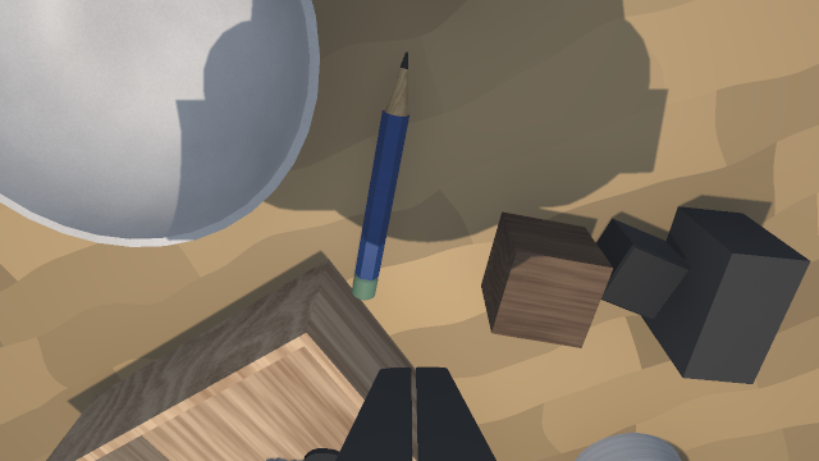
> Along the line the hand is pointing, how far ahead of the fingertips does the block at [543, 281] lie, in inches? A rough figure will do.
Approx. 3 inches.
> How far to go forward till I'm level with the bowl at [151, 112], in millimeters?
Approx. 107 millimeters.
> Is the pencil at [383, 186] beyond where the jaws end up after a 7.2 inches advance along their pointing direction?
Nope.
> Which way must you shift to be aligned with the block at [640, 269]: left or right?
Right.
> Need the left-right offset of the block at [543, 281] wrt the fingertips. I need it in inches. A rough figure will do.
2 inches to the right.
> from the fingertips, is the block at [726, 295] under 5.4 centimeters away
Nope.
